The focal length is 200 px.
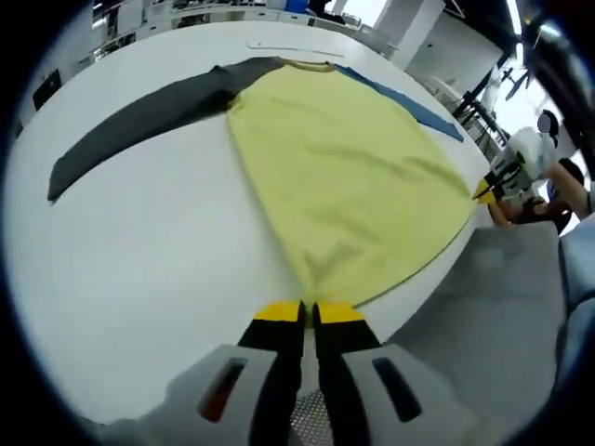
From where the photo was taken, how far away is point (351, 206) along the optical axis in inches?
6.86

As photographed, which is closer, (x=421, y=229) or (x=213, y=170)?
(x=213, y=170)

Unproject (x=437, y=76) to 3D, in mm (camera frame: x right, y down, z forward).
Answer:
(3052, -3291, 2873)

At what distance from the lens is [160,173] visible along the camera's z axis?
13.9cm

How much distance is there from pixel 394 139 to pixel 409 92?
38.8 centimetres

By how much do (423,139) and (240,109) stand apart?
1.012ft

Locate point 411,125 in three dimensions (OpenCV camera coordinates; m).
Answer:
(0.197, -0.172, 0.300)

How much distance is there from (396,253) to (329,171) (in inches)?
4.03

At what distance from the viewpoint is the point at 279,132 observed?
196mm

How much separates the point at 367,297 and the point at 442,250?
124 mm

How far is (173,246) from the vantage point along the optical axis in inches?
4.72

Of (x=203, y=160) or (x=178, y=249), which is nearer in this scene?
(x=178, y=249)

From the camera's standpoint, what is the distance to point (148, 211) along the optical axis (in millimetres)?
123

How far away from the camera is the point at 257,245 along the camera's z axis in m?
0.140

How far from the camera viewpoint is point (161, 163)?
0.470 ft

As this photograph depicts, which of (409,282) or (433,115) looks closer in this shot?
(409,282)

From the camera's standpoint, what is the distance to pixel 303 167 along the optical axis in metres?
0.182

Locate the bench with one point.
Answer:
(139,260)
